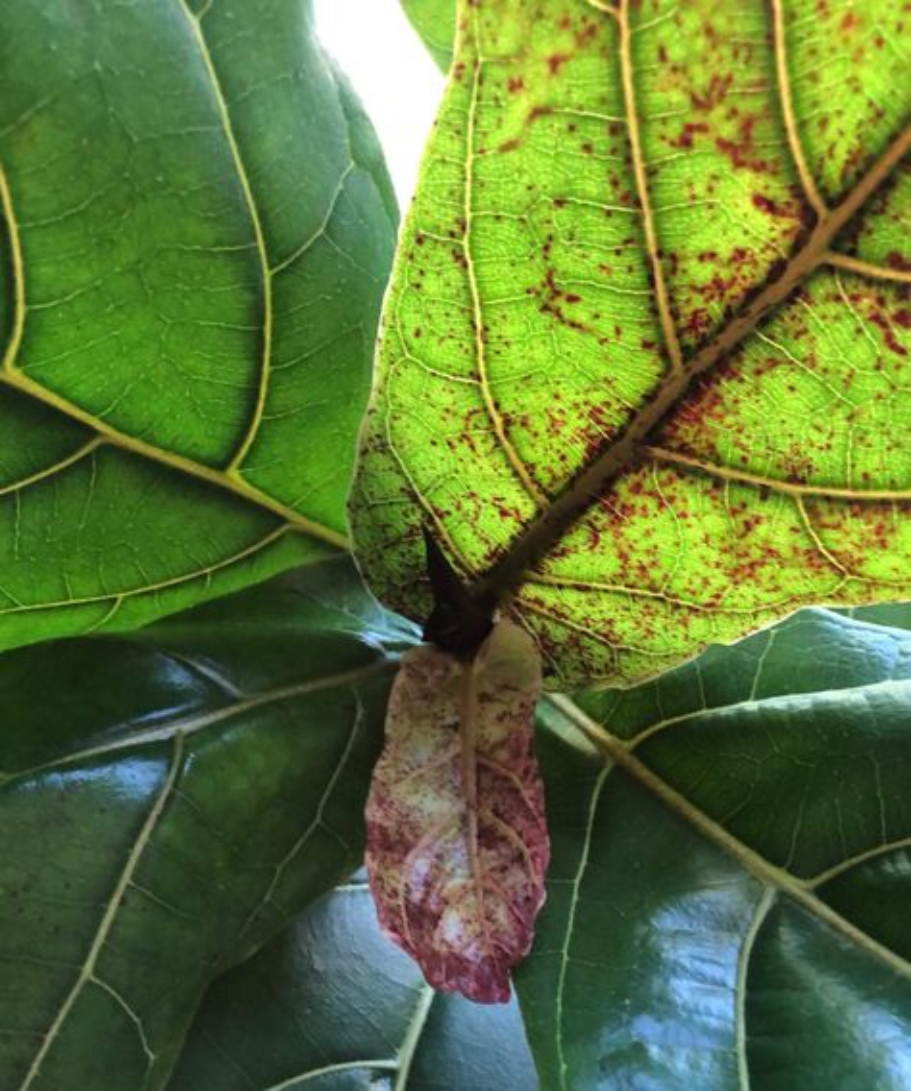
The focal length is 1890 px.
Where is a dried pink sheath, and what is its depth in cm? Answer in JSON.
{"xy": [460, 813], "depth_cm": 41.1}
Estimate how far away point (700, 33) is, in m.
0.33
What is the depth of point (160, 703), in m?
0.43
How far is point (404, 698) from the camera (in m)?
0.42
